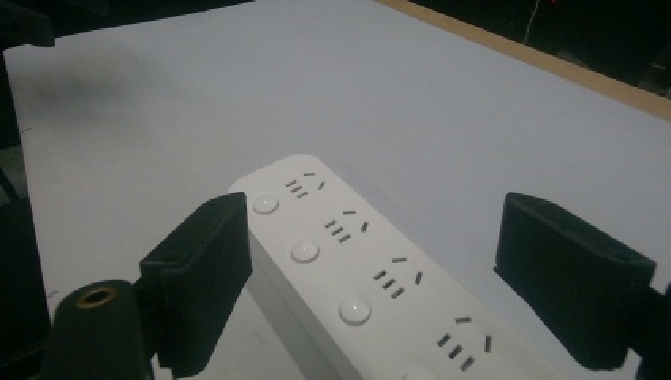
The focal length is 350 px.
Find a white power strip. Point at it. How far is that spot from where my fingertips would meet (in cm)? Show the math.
Where the fingertips would meet: at (362, 209), depth ≈ 11.2 cm
White power strip: at (398, 325), depth ≈ 15.9 cm
Forward = object depth - fingertip depth = 15.9 - 11.2 = 4.7 cm
Right of the fingertips ≈ 2.0 cm
Down from the fingertips ≈ 5.6 cm
Straight-line distance = √(forward² + right² + down²) = √(4.7² + 2.0² + 5.6²) = 7.6 cm
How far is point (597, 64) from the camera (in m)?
1.655
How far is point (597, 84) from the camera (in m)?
0.401
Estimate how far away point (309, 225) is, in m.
0.199
